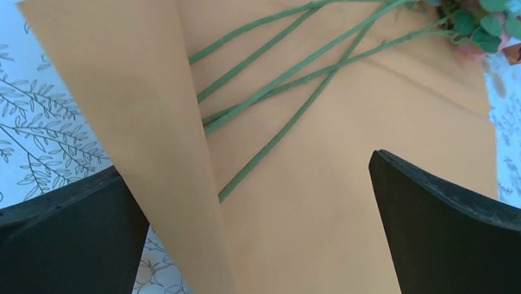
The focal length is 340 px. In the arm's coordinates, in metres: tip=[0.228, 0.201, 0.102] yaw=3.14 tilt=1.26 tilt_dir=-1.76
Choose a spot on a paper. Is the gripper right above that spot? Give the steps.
Paper: at (306, 241)
Where the gripper would land: (193, 182)
Offset right in the picture ≈ 0.094 m
Offset up in the picture ≈ -0.037 m
Picture right, in the arm's axes = (cos(yaw), sin(yaw)) = (cos(3.14), sin(3.14)) = (-1.000, 0.002)
Picture up, in the arm's axes = (-sin(yaw), cos(yaw)) = (-0.002, -1.000)
Move = offset right × picture right + offset up × picture up = 0.094 × (-1.000, 0.002) + (-0.037) × (-0.002, -1.000) = (-0.094, 0.037) m
Target = tip + move = (0.228, 0.201) + (-0.094, 0.037) = (0.134, 0.238) m
Distance to move = √((-0.094)² + 0.037²) = 0.101 m
Lined up (within 0.02 m)? 0.101 ≥ 0.02, so no
